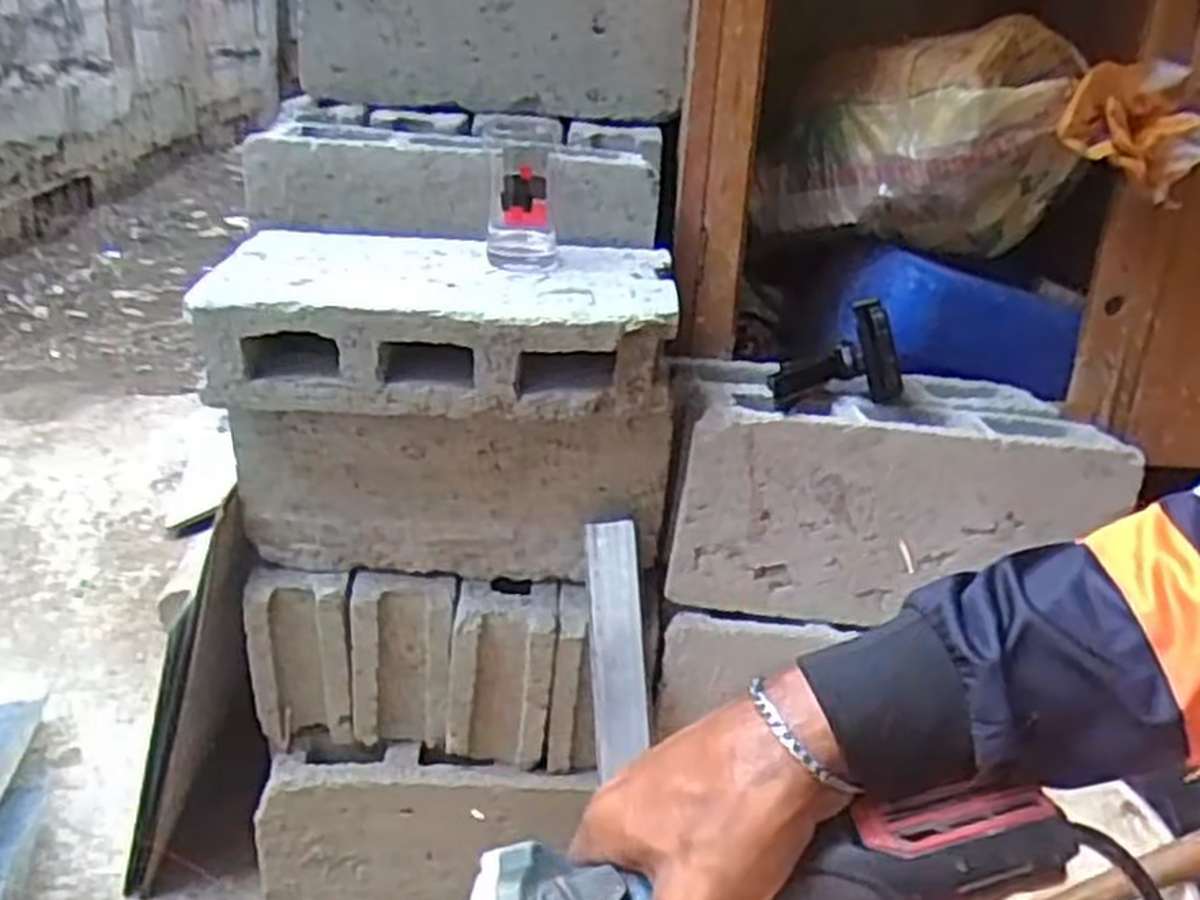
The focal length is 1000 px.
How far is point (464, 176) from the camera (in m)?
0.964
